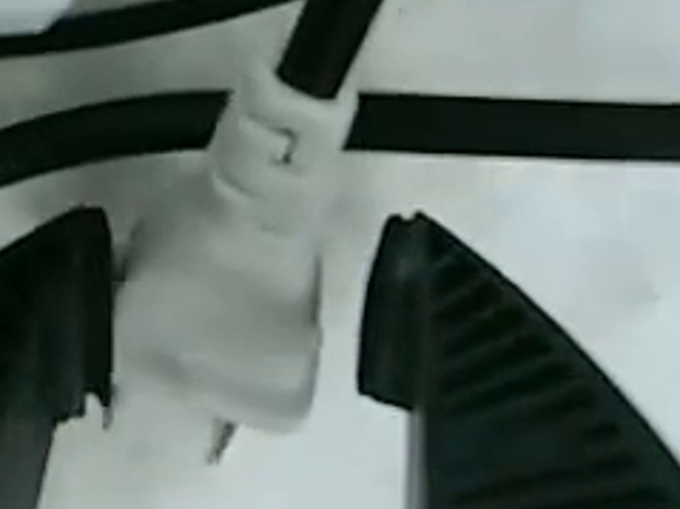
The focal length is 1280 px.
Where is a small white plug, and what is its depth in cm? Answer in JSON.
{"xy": [211, 319], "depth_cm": 11.7}
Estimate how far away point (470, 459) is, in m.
0.095
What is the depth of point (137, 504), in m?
0.142
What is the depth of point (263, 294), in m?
0.116
